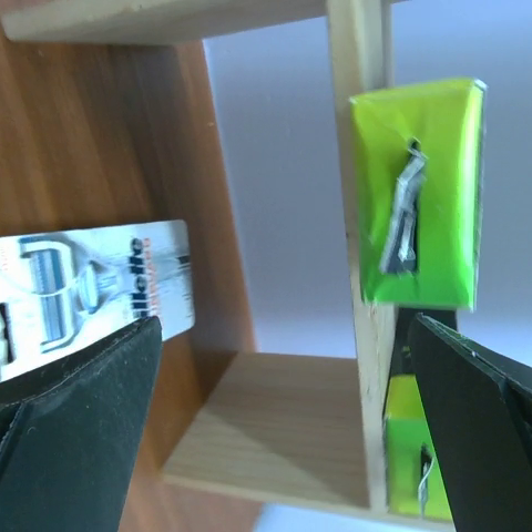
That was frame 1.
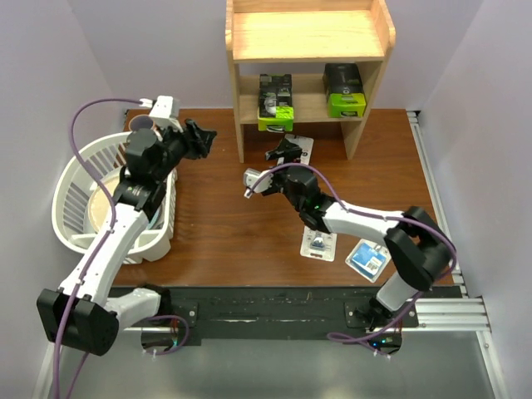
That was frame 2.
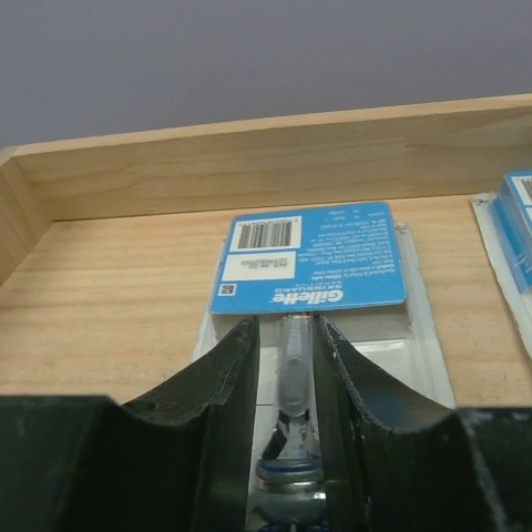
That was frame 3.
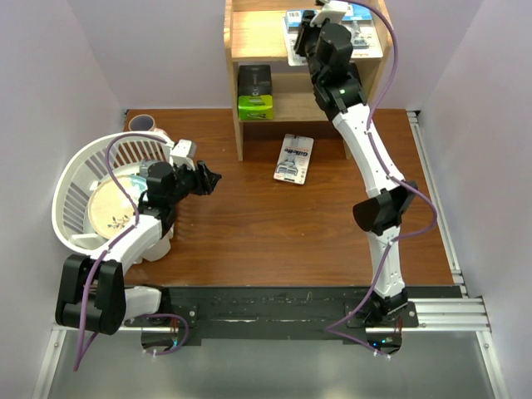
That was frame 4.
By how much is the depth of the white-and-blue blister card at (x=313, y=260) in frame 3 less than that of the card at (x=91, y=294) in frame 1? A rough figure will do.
0.11 meters.
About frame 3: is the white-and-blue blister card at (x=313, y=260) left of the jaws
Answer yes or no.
No.
